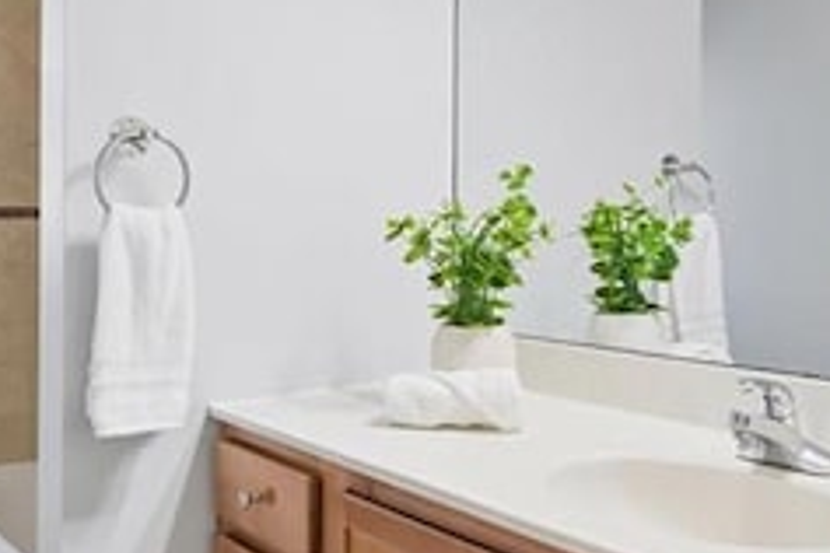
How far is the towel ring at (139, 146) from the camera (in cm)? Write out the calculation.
Opposite edges: (92, 165), (191, 165)
True size ≈ 16.6 cm
Size in pixels = 191 − 92 = 99 px
Focal length ≈ 1030 px
Depth = focal length × true size / size in pixels = 1030 × 16.6 / 99 = 172.7 cm
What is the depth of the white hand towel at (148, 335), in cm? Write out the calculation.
Opposite edges: (150, 205), (134, 437)
True size ≈ 37.6 cm
Size in pixels = √((150 − 134)² + (437 − 205)²) = 233 px
Depth = focal length × true size / size in pixels = 1030 × 37.6 / 233 = 166.2 cm
